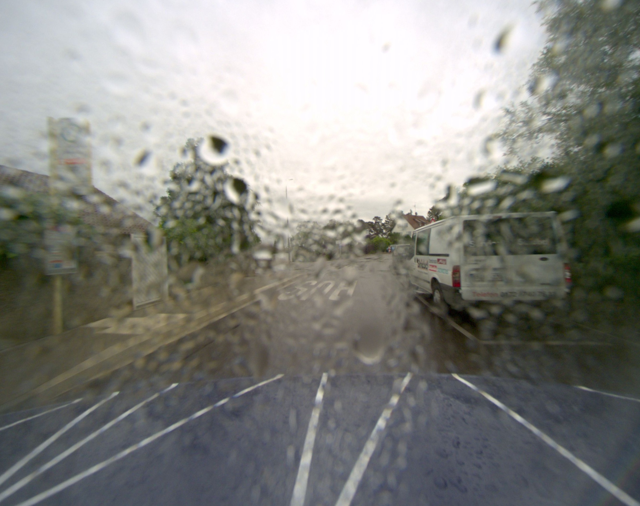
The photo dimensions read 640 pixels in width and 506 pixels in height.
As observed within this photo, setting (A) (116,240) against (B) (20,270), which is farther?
(A) (116,240)

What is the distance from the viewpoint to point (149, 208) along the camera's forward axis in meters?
9.82

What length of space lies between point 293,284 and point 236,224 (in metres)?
3.47

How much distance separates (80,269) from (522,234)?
8.82 m

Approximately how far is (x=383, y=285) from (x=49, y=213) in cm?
924

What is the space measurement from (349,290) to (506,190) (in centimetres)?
783

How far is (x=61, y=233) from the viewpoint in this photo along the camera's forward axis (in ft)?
14.4

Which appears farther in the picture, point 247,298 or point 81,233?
point 247,298

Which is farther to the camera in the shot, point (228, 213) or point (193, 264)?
point (228, 213)

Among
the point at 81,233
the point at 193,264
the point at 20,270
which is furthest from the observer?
the point at 193,264

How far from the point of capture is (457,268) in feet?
14.0

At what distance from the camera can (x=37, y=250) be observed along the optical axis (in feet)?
13.3

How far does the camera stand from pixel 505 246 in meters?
4.12

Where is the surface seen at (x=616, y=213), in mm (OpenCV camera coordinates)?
(6078, -819, 4982)

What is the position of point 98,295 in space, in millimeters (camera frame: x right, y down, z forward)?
(-4504, 857, 5242)

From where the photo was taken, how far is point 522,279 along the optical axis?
407 centimetres

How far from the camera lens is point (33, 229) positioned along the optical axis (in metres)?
4.07

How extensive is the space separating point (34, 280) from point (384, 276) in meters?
11.5

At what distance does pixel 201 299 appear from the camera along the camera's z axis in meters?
7.72

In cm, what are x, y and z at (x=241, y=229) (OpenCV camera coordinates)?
(-321, -98, 1031)

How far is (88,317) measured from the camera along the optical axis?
504cm

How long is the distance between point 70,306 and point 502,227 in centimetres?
776

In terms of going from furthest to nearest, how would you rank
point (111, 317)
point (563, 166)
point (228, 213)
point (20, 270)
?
point (228, 213) → point (563, 166) → point (111, 317) → point (20, 270)
